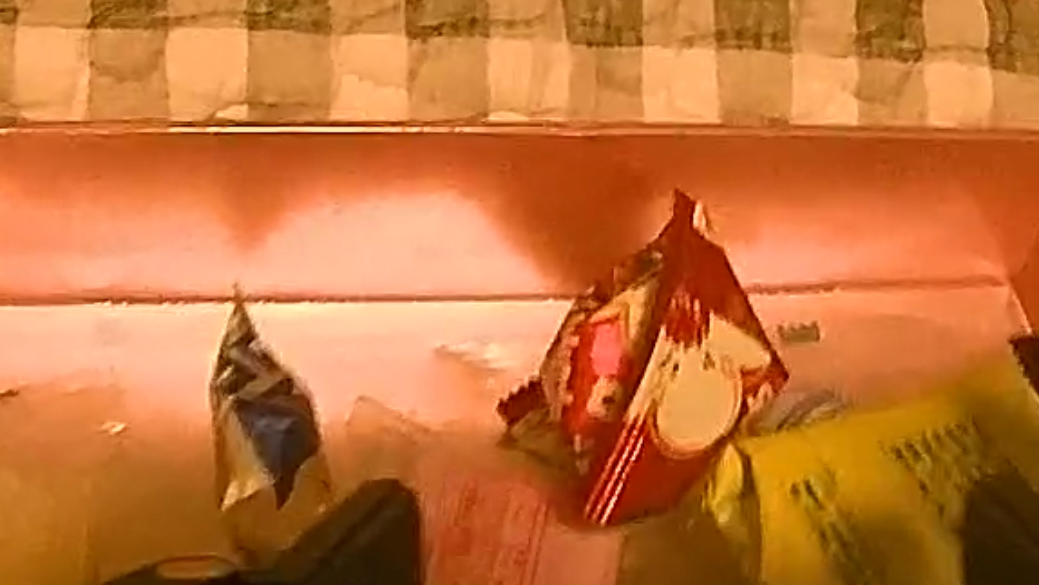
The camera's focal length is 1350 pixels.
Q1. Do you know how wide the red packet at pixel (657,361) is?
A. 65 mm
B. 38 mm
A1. B

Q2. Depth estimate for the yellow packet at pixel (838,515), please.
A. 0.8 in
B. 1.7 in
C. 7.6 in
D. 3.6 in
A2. C

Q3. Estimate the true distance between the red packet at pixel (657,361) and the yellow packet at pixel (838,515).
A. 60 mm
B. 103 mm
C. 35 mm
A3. C

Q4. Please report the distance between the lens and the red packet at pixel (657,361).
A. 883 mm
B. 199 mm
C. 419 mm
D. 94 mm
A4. B

